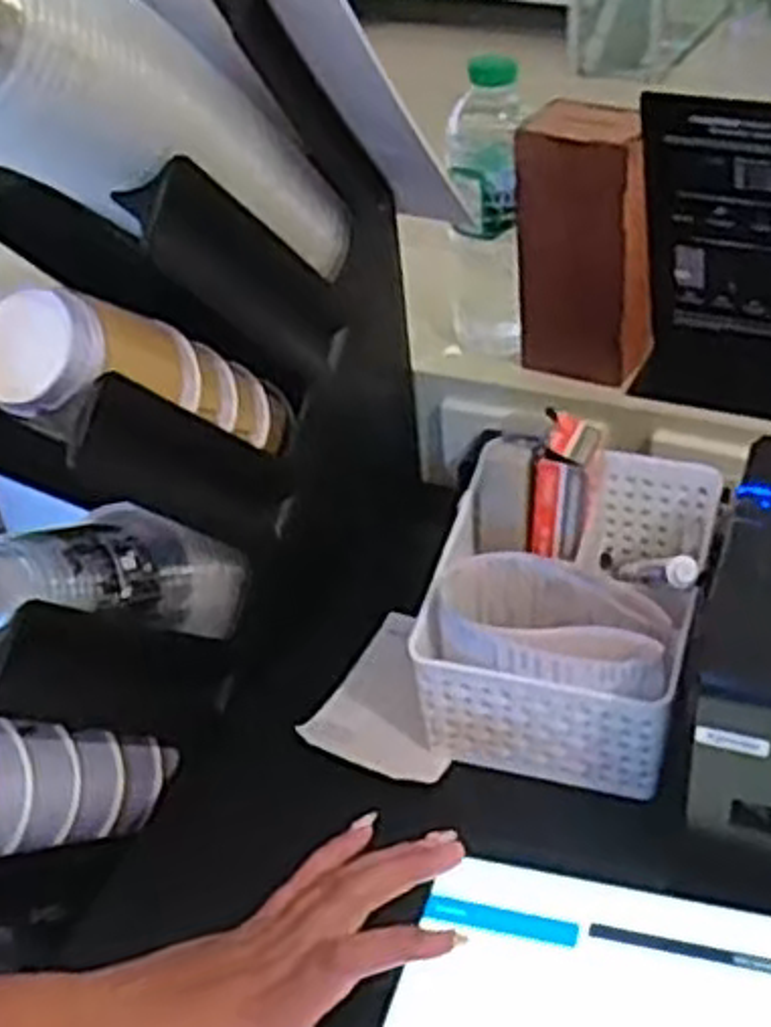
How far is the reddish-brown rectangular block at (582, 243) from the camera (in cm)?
79.2
